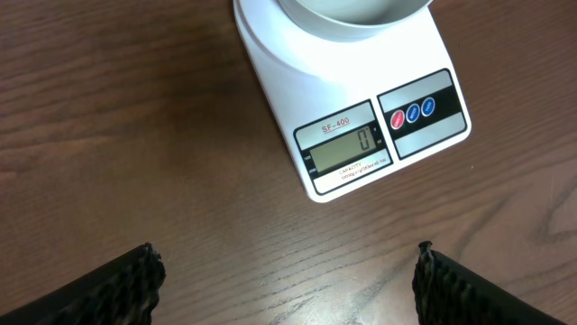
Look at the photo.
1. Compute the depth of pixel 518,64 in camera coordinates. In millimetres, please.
271
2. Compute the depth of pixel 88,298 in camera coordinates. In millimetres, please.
69
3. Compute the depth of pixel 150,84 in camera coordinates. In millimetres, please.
233
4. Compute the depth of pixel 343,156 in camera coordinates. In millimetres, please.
229
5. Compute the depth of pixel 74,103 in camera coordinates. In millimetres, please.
226
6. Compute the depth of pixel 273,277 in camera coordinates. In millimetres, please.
234
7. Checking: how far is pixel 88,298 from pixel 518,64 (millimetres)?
353
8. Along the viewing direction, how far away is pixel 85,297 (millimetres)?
68
